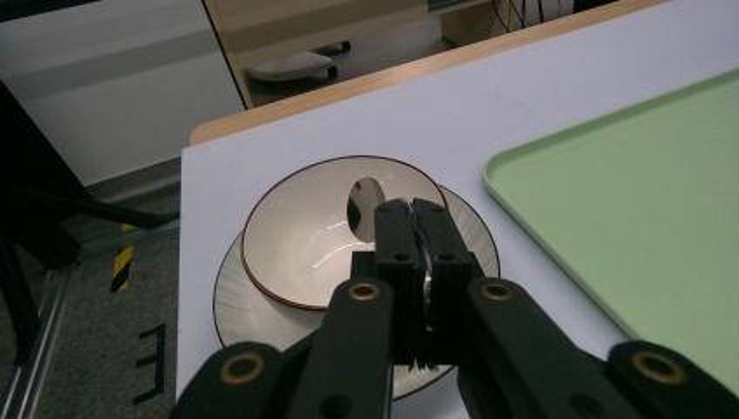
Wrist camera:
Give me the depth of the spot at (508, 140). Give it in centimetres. 35.9 cm, roughly.
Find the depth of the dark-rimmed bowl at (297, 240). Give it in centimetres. 24.1 cm.
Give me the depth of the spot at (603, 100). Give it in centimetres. 38.8 cm.
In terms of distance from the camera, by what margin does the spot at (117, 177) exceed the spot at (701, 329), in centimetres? I'd say 115.8 cm.
